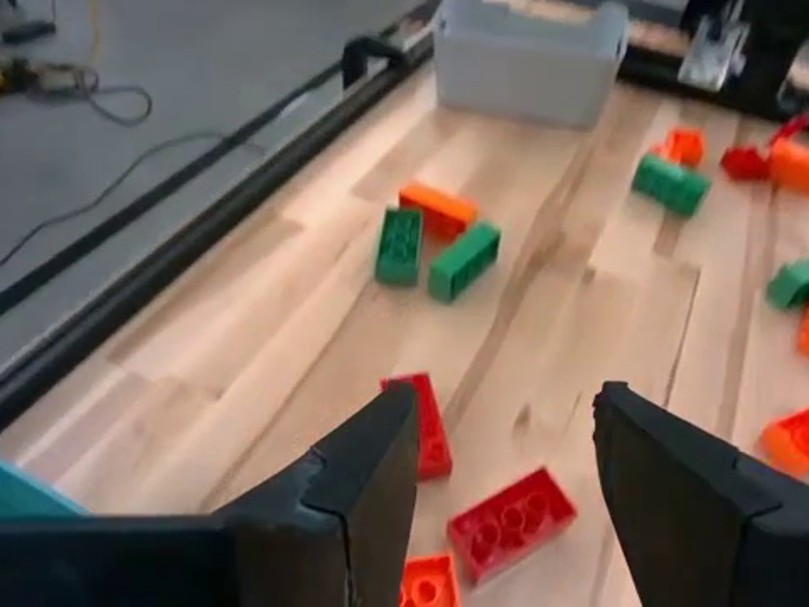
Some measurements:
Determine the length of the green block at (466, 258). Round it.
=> 7 cm
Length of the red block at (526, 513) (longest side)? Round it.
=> 7 cm
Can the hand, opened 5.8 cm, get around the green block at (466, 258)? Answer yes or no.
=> yes
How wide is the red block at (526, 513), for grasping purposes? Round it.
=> 3 cm
